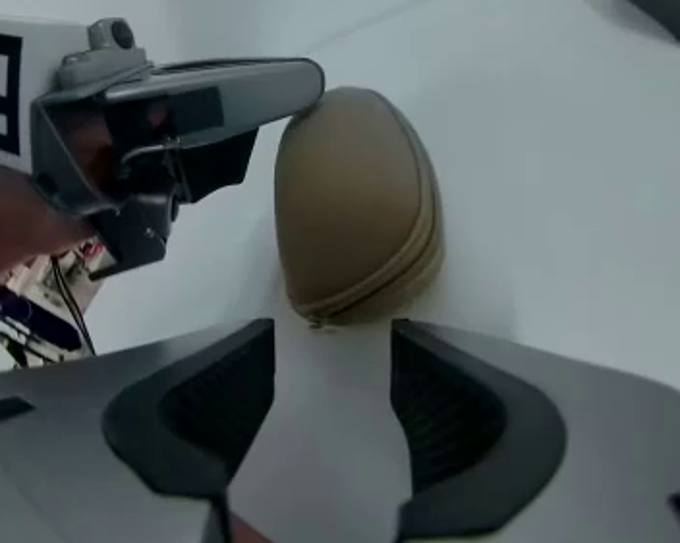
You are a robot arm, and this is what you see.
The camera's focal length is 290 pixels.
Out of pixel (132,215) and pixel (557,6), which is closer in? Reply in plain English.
In the depth comparison of pixel (132,215) and pixel (557,6), the closer one is pixel (132,215).
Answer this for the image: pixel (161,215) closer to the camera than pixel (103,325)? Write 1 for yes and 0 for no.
1
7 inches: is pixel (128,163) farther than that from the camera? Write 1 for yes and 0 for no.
0
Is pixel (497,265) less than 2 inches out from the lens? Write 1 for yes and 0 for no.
0
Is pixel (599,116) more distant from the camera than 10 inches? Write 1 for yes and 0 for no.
0
